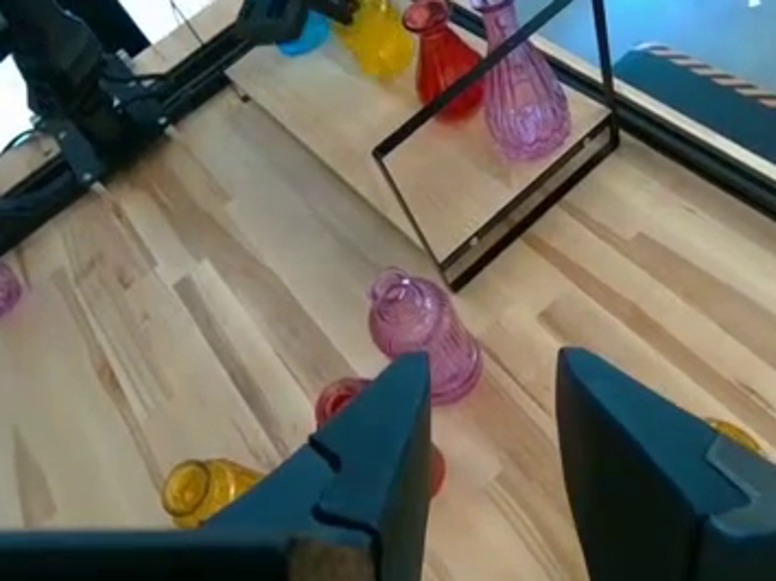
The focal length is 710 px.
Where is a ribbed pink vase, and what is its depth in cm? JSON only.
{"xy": [416, 324], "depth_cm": 47.7}
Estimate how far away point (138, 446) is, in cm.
61.0
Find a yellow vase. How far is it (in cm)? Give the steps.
Location: (377, 38)
Edge pixels: (349, 49), (397, 14)
Span in the image = √((397 − 349)² + (49 − 14)²) = 59 px
Physical span ≈ 5.6 cm
Depth = focal length × physical span / span in the image = 710 × 5.6 / 59 = 67.4 cm
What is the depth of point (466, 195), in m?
0.595
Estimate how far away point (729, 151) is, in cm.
57.7
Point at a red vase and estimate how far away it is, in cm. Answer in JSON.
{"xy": [449, 57], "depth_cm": 60.2}
